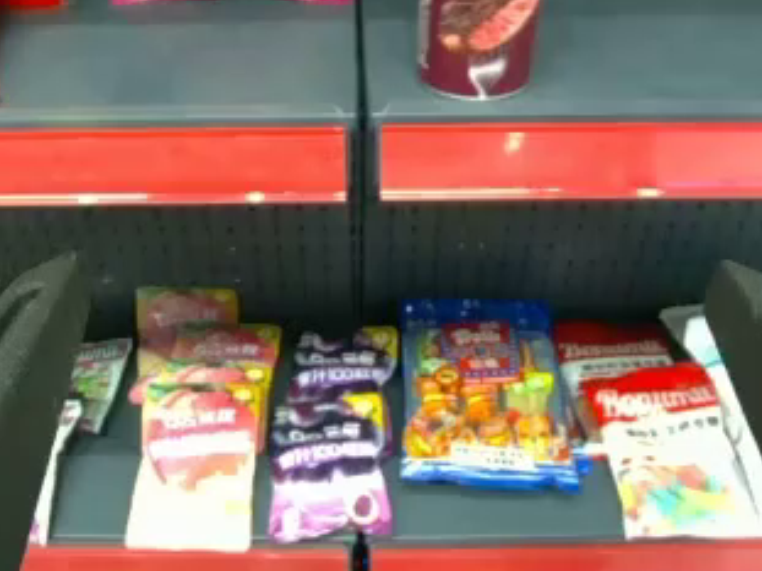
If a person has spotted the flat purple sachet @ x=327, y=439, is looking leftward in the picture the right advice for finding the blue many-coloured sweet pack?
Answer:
No.
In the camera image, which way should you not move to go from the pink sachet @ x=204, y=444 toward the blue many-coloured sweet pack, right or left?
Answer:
Left.
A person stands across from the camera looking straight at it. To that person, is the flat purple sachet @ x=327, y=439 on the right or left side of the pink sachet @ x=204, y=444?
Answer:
Left.
